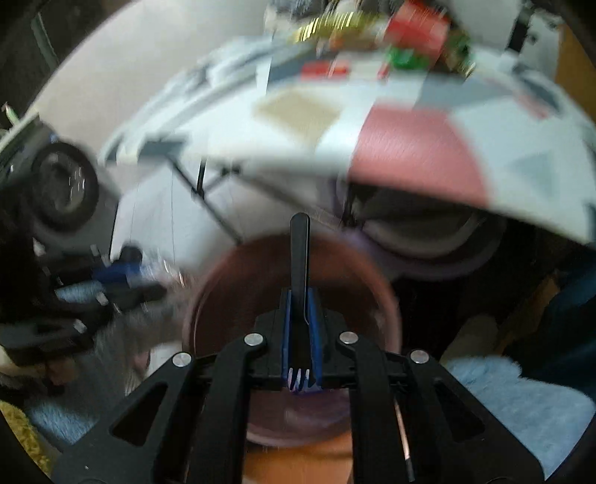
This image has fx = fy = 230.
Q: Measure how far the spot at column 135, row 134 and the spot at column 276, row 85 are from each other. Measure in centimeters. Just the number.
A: 24.8
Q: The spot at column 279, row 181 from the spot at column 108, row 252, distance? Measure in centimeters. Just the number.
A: 102.4
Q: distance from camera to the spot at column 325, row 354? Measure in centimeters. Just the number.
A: 7.2
